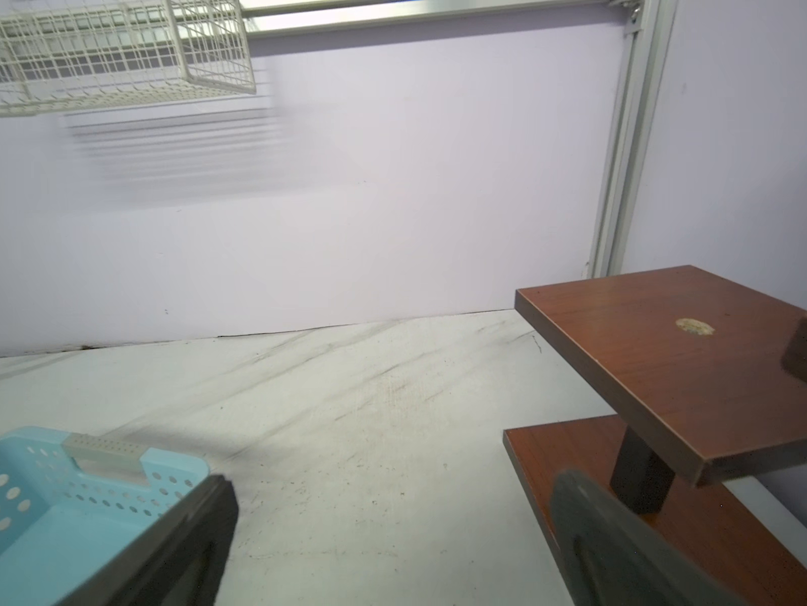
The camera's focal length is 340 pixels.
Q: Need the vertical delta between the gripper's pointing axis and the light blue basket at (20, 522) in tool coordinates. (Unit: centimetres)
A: down: 20.8 centimetres
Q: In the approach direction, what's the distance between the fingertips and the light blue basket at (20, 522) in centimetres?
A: 11.6 centimetres
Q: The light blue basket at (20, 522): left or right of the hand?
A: left
